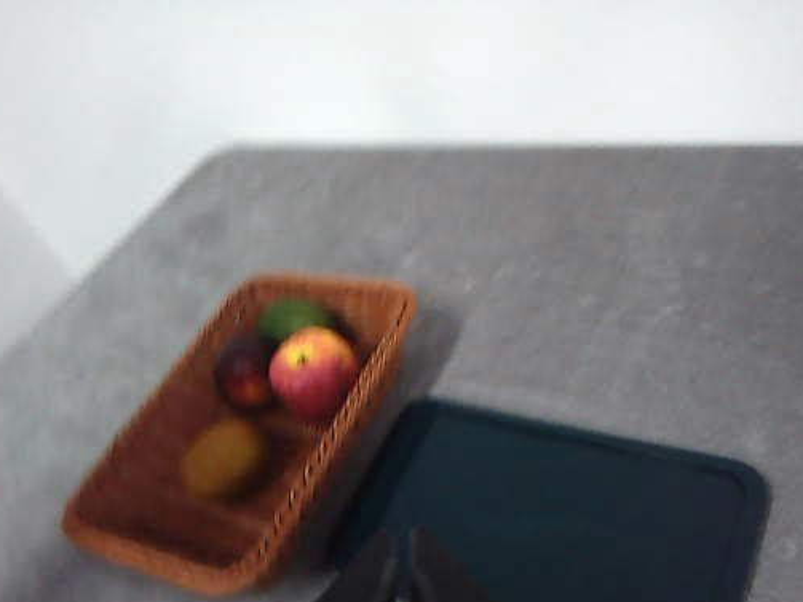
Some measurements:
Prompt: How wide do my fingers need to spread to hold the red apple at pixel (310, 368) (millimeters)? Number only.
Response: 66

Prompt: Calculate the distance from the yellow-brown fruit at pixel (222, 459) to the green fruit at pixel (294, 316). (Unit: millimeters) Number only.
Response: 135

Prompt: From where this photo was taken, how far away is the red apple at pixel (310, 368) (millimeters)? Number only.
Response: 550

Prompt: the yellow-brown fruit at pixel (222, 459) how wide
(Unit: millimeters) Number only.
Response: 72

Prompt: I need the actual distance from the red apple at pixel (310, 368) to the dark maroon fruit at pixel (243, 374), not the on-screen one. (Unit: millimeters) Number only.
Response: 72

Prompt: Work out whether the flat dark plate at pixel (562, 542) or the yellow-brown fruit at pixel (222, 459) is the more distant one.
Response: yellow-brown fruit

